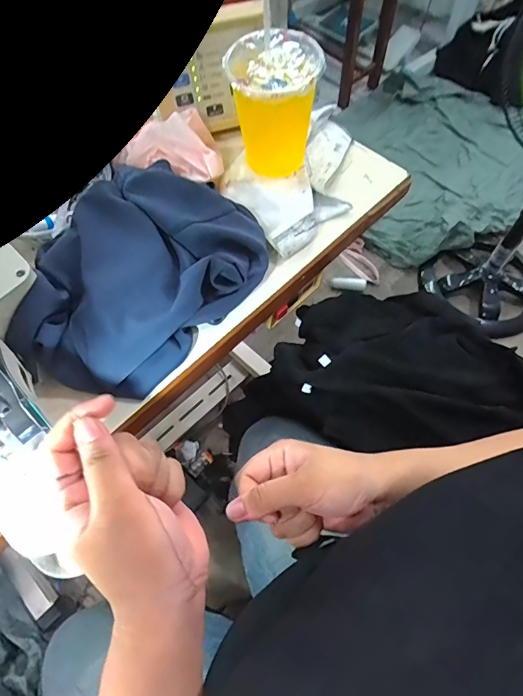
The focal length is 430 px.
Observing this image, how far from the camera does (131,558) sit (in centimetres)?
22.8

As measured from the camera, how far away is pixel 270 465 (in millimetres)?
354

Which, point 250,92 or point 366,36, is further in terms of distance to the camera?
point 366,36

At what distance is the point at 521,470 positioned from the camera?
0.820ft

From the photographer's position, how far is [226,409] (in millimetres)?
1218

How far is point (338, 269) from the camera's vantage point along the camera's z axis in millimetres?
1480

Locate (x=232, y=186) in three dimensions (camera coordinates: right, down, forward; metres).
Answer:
(-0.040, -0.220, 0.581)

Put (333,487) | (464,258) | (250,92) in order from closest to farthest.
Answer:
(333,487) < (250,92) < (464,258)

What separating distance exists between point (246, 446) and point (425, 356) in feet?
0.905

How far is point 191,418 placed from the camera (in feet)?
3.867

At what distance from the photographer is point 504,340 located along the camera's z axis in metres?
1.354

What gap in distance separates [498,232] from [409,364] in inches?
49.64

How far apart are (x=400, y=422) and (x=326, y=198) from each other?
0.312m

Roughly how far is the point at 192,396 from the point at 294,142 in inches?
30.15

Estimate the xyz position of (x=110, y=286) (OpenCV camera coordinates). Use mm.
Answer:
(-158, -64, 447)

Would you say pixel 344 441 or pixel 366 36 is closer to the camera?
pixel 344 441

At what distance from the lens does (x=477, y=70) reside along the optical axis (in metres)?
2.145

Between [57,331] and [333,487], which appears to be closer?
[333,487]

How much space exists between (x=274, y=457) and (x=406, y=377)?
0.795 ft

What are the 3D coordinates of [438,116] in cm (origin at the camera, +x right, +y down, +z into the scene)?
(76.0, -99.5, 182.9)

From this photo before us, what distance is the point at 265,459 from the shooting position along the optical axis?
14.13 inches

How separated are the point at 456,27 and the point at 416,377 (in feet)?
7.785

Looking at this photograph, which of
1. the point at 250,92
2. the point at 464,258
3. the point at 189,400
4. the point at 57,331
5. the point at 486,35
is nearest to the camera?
the point at 57,331
